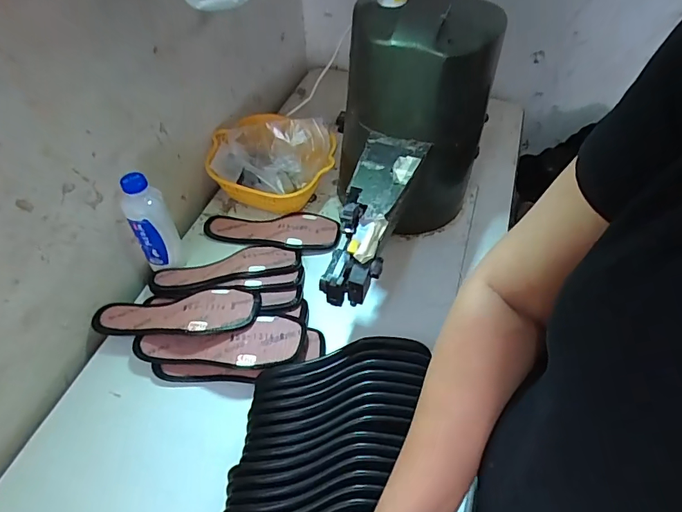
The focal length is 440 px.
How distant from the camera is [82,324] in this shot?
0.586 meters

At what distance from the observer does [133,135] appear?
59.1 centimetres

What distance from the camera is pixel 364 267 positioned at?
0.490 meters

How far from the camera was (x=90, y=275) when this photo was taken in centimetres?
57.5

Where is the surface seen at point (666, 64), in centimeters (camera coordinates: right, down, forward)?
(18.4, -10.8, 24.6)

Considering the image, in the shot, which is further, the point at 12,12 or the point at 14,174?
the point at 14,174

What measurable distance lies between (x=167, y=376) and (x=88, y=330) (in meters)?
0.134

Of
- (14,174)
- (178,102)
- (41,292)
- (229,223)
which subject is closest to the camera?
(14,174)

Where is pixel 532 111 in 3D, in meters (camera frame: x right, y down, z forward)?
(0.444, -0.334, 1.007)

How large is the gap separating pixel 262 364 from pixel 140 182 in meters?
0.283

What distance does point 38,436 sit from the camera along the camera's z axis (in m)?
0.530

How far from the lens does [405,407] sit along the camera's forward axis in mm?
485

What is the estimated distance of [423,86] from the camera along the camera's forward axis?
0.561 m

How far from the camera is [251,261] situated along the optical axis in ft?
2.146

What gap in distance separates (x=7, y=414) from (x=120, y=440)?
0.129 m

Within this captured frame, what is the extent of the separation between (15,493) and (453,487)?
481 millimetres

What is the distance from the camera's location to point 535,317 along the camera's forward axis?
347mm

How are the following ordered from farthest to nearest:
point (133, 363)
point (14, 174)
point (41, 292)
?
point (133, 363), point (41, 292), point (14, 174)

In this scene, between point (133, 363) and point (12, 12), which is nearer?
point (12, 12)

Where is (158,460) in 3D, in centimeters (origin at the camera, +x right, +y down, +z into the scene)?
(-21.7, 24.3, 51.8)

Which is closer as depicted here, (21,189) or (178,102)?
(21,189)

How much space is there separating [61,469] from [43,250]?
9.99 inches

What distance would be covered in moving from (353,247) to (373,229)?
1.39 inches
